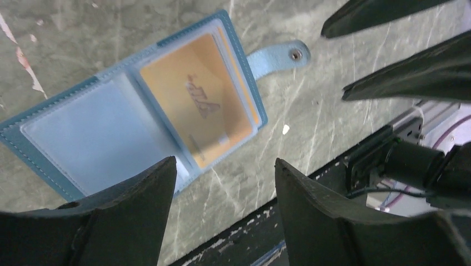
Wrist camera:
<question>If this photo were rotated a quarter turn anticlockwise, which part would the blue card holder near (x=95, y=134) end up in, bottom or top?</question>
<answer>bottom</answer>
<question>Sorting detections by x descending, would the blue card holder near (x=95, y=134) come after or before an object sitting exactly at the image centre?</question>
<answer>after</answer>
